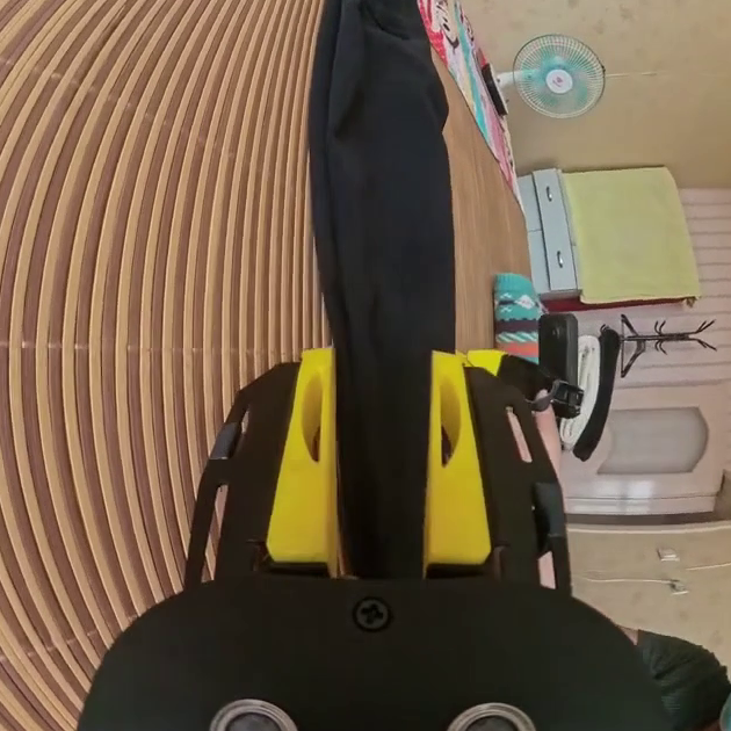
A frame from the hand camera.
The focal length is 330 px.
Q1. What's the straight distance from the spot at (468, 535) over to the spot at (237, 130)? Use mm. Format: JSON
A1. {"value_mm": 182}

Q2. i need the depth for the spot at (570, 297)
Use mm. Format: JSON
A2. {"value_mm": 2040}

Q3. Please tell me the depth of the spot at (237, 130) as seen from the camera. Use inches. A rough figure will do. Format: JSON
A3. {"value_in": 5}

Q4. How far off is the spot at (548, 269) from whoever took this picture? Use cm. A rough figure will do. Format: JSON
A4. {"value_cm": 199}

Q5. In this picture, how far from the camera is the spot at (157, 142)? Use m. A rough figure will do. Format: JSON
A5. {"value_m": 0.09}

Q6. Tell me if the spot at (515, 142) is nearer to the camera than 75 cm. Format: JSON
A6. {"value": false}

